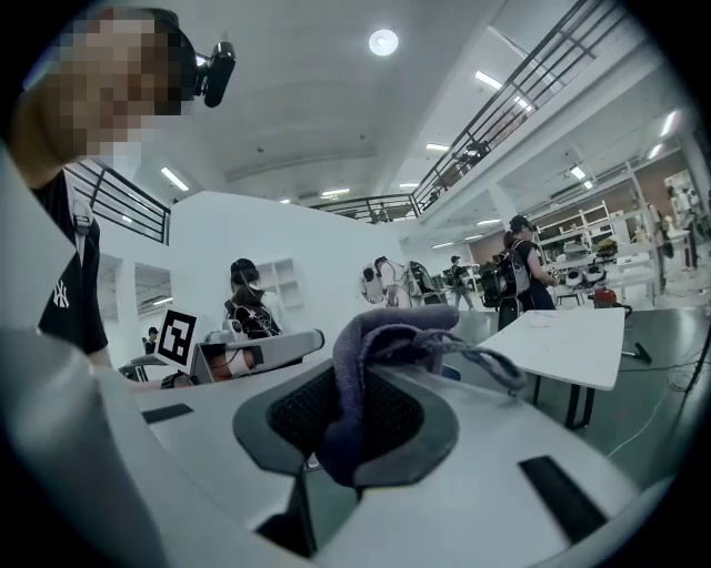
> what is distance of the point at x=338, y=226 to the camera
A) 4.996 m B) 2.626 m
B
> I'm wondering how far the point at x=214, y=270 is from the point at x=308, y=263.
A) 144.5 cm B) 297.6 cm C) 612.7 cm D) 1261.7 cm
A
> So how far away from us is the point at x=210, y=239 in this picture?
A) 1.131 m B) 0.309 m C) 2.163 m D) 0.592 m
C
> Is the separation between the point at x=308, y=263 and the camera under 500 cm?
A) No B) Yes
B
